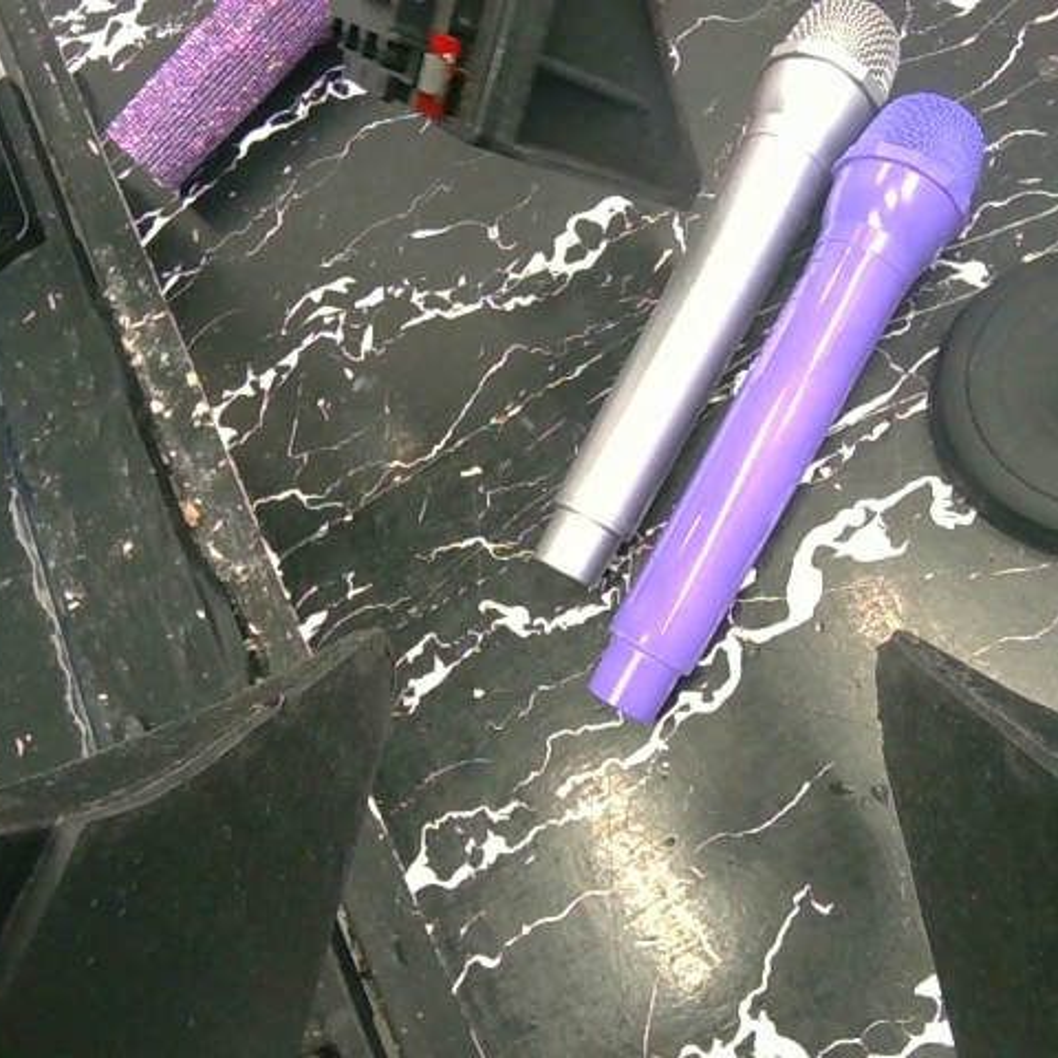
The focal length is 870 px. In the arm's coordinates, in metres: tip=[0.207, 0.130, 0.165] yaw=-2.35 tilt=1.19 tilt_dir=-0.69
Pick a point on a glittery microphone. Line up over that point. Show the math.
Glittery microphone: pixel (232, 60)
Going straight down, the gripper lands at: (733, 733)
Gap right in the picture ≈ -0.217 m
Gap up in the picture ≈ 0.303 m
Picture right, in the arm's axes = (cos(yaw), sin(yaw)) = (cos(-2.35), sin(-2.35)) = (-0.703, -0.711)
Picture up, in the arm's axes = (-sin(yaw), cos(yaw)) = (0.711, -0.703)
Move = gap right × picture right + gap up × picture up = -0.217 × (-0.703, -0.711) + 0.303 × (0.711, -0.703) = (0.368, -0.059) m
New position = tip + move = (0.207, 0.130) + (0.368, -0.059) = (0.575, 0.071) m
Distance to move = √(0.368² + (-0.059)²) = 0.373 m
Lined up before the move (within 0.02 m)? 0.373 ≥ 0.02, so no
